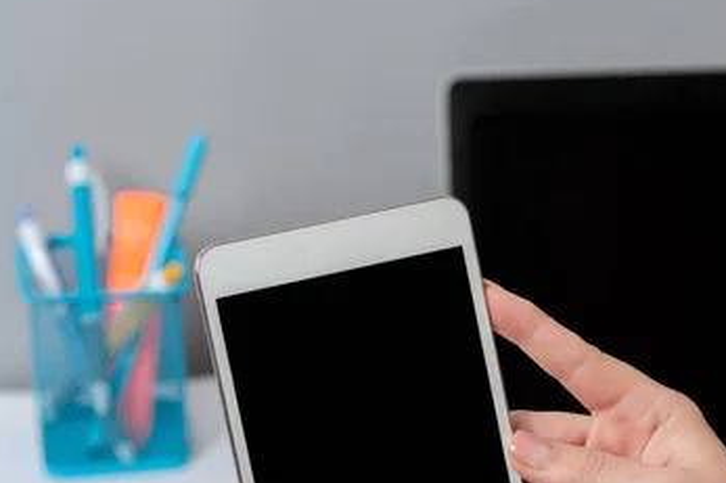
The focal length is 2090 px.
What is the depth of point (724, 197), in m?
0.947
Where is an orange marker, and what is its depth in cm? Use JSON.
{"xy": [126, 281], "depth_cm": 101.6}
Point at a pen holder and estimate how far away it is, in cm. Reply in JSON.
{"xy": [109, 375], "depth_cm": 101.4}
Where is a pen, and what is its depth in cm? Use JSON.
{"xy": [91, 295], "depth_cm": 98.6}
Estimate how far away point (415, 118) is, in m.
1.079
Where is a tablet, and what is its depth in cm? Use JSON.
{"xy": [377, 458], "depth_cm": 81.8}
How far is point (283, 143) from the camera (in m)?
1.075
